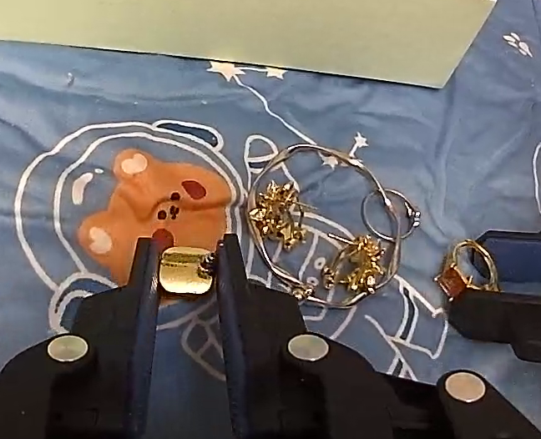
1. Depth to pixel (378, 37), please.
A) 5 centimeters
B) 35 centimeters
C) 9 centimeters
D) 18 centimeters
D
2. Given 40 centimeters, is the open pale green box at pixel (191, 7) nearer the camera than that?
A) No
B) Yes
B
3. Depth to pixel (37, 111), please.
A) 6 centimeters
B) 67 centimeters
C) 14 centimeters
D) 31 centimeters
C
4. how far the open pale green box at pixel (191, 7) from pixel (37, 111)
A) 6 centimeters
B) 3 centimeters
A
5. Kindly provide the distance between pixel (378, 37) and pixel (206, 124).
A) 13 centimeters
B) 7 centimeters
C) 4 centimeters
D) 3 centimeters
B
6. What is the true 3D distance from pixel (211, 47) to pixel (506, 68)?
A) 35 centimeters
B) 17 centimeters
B
